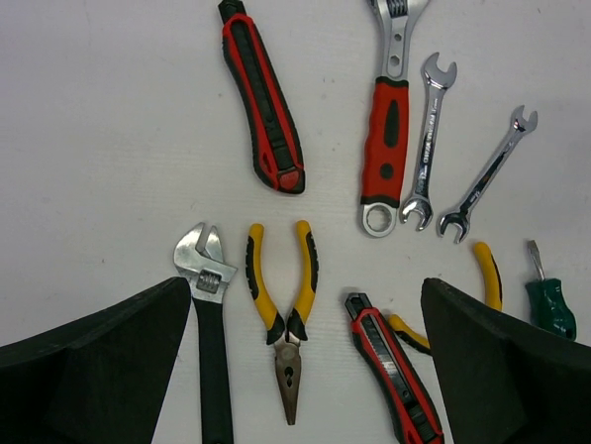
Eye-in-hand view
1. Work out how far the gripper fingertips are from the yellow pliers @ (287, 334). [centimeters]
approx. 17.2 centimeters
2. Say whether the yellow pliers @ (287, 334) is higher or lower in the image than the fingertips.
lower
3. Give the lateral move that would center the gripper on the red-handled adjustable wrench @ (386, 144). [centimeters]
right: 6.1 centimeters
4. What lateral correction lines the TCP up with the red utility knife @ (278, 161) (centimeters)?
left: 2.6 centimeters
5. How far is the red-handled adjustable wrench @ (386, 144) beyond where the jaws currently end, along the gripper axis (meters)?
approx. 0.183 meters
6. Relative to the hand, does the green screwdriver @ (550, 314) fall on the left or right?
right
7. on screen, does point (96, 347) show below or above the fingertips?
below
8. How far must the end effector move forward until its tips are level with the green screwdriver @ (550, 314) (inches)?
approx. 3.2 inches
